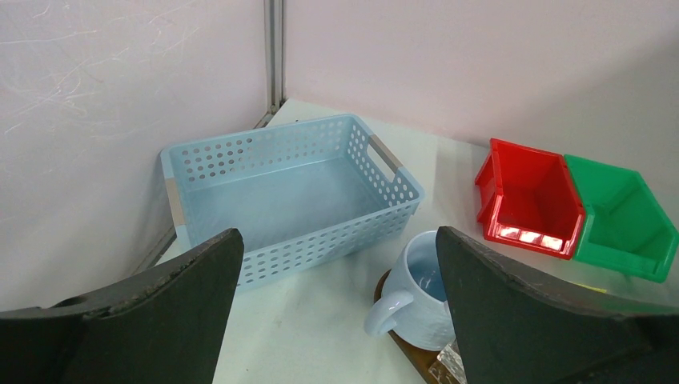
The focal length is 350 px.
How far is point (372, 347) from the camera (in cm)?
38.4
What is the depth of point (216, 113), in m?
0.563
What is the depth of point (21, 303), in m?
0.316
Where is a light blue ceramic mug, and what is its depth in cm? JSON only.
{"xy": [411, 311], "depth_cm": 33.0}
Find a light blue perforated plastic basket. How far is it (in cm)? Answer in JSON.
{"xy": [288, 183], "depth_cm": 55.3}
